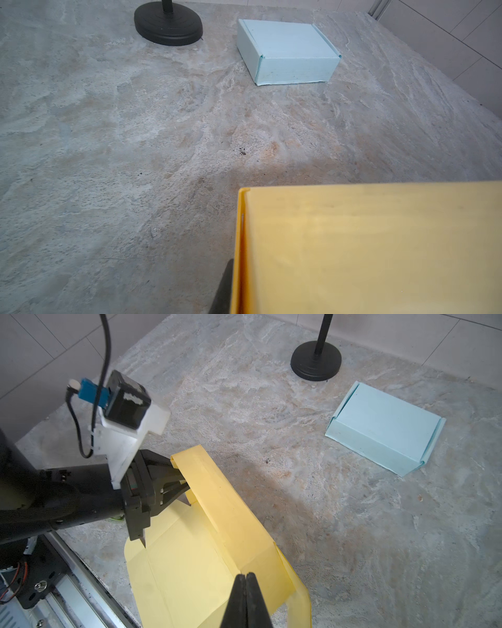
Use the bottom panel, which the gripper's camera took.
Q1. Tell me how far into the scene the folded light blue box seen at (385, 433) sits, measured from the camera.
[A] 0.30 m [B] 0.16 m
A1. A

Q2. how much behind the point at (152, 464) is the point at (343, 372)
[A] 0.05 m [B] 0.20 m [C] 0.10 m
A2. B

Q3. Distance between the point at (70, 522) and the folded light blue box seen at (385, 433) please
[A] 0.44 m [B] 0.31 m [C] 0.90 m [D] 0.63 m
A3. A

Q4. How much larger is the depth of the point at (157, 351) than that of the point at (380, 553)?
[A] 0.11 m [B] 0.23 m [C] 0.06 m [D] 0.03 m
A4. B

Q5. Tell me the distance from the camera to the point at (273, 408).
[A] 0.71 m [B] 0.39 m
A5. B

